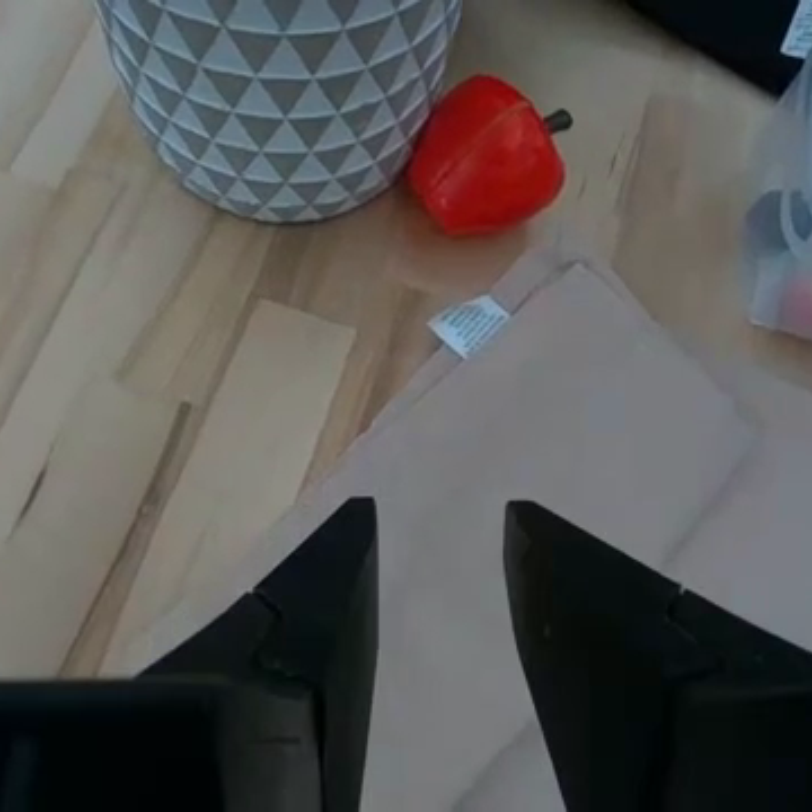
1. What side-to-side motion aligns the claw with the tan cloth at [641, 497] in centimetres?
right: 8.9 cm
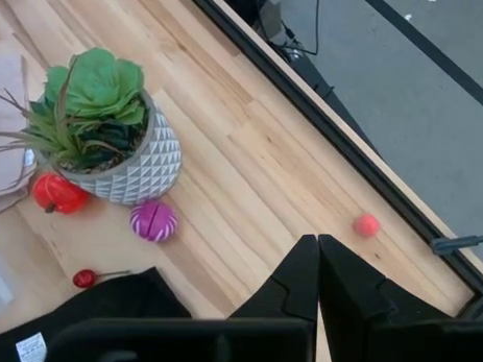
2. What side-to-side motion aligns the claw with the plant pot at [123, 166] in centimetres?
left: 17.8 cm
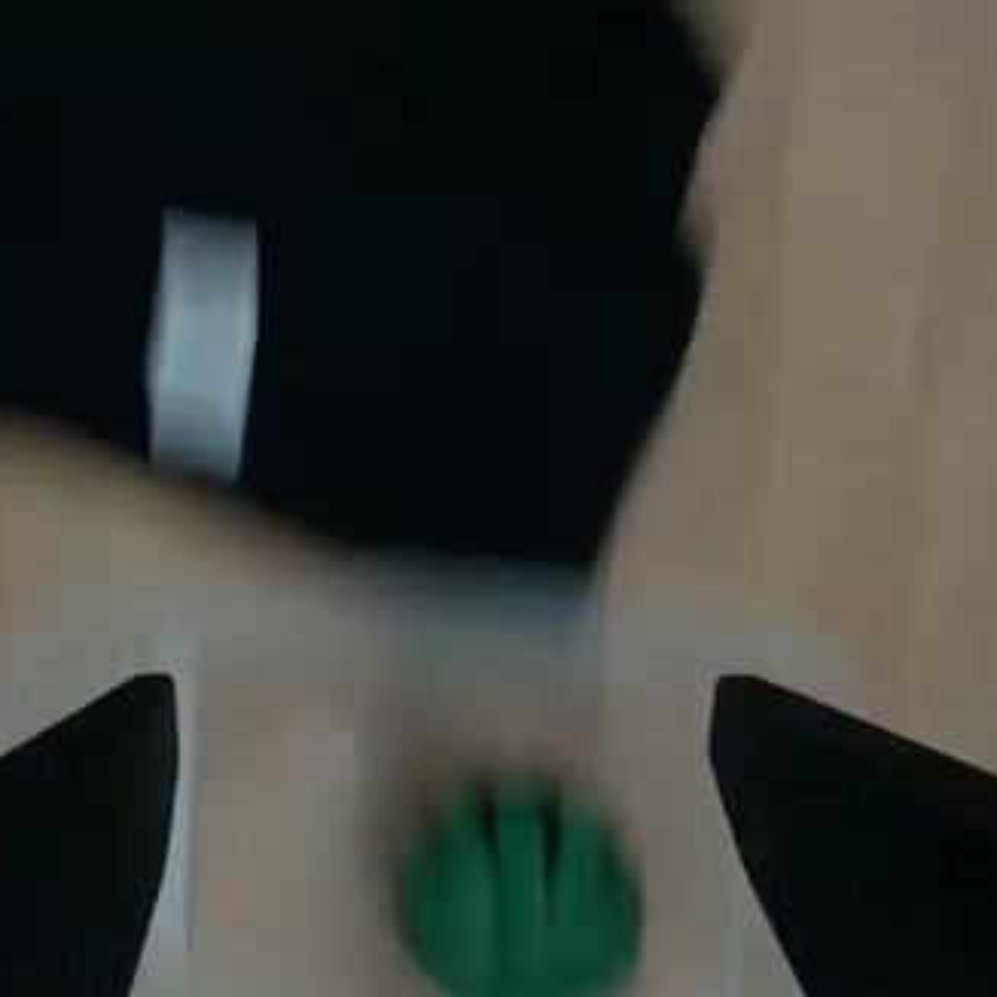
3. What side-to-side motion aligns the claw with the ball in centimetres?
right: 2.4 cm
